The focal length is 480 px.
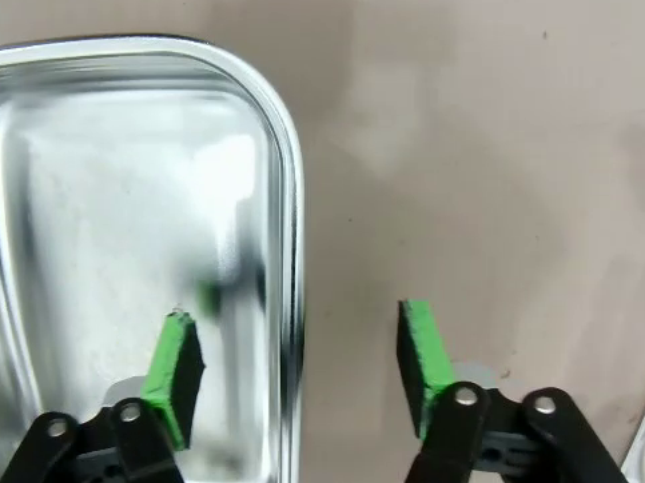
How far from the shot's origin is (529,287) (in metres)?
0.16

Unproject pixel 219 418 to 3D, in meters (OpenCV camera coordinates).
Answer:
(-0.039, 0.068, 0.176)

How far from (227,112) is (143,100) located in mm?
28

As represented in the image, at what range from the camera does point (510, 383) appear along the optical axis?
17.2 centimetres

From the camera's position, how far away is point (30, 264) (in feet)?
0.52

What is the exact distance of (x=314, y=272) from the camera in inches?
6.33

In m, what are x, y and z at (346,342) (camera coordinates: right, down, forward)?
(0.008, 0.035, 0.168)

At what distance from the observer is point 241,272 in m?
0.16

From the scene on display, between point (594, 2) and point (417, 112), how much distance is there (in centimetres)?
7.9

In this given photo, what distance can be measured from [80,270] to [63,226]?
17 mm

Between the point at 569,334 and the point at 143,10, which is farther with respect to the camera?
the point at 569,334

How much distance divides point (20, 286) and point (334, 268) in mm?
120

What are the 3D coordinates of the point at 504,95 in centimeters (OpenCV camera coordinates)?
(5.9, -4.7, 14.5)

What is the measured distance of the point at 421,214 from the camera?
15.5 cm

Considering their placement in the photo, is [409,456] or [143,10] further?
[409,456]

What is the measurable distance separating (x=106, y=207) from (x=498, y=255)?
0.14 metres

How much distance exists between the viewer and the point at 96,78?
0.14 meters

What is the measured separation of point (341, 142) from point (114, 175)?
0.07 m

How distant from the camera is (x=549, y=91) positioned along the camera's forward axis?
14.4 cm

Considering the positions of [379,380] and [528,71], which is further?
[379,380]

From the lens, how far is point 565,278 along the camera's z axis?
16.2 cm
